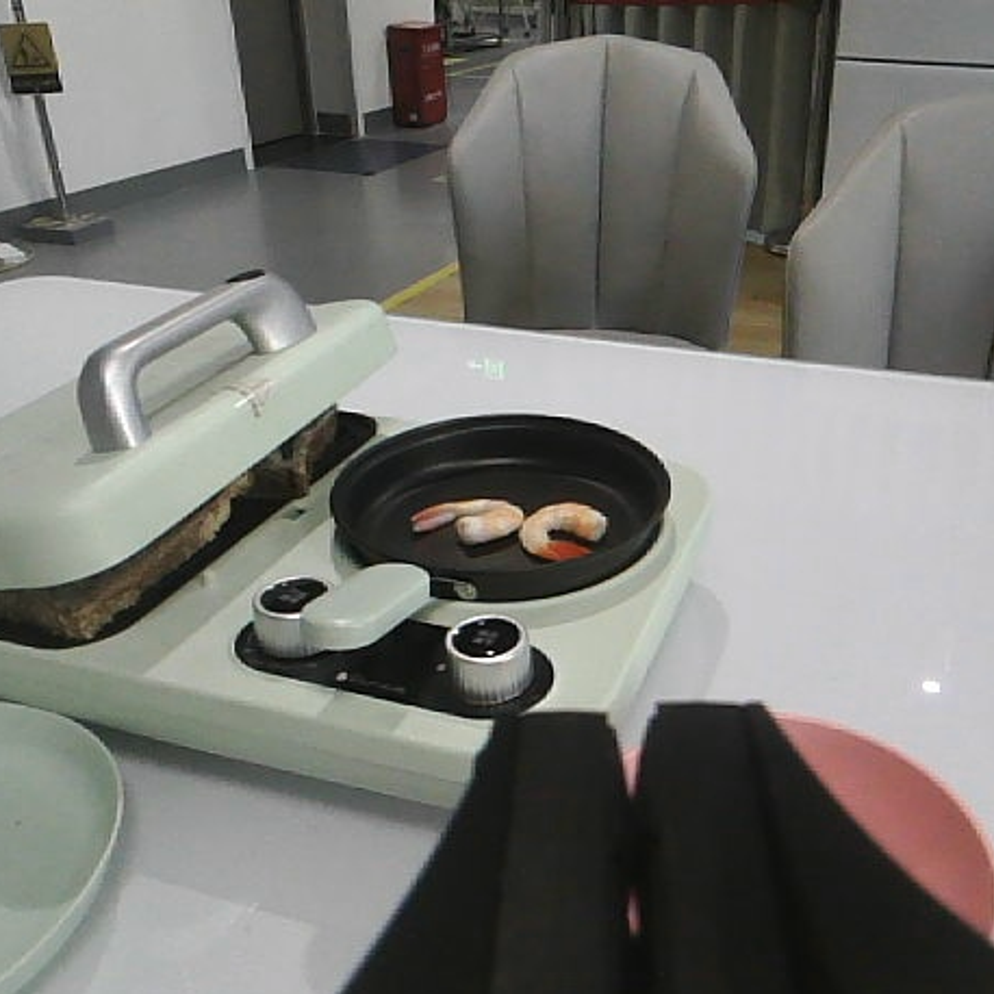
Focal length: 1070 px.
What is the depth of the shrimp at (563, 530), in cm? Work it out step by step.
Actual span: about 4.1 cm
Opposite edges: (519, 537), (605, 525)
Span in the image = sqrt((605 - 519)^2 + (537 - 525)^2) = 87 px
Depth = focal length * actual span / span in the image = 1070 * 4.1 / 87 = 50.4 cm
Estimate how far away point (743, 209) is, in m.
1.638
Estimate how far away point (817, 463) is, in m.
0.727
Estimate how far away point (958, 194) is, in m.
1.240
